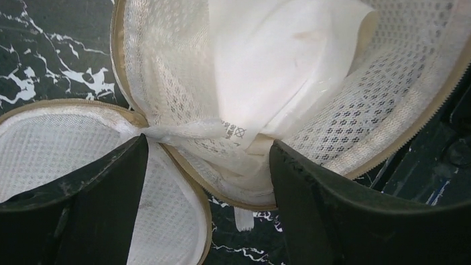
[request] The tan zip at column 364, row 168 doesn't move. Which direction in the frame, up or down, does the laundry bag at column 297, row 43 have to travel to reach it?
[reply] down
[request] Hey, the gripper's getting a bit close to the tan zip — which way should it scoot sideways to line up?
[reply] right
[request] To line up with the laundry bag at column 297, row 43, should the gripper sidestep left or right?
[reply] right
